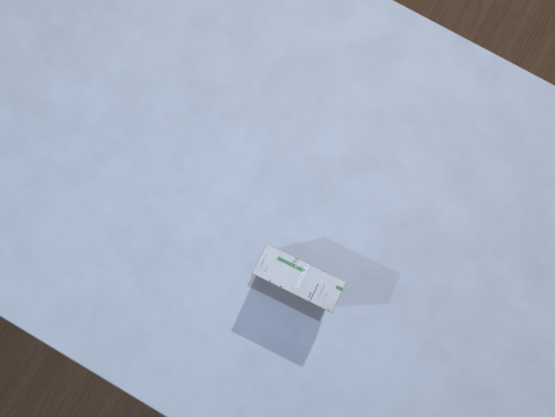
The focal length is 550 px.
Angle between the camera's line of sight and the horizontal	82°
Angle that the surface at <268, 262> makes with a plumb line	90°
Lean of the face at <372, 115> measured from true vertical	90°
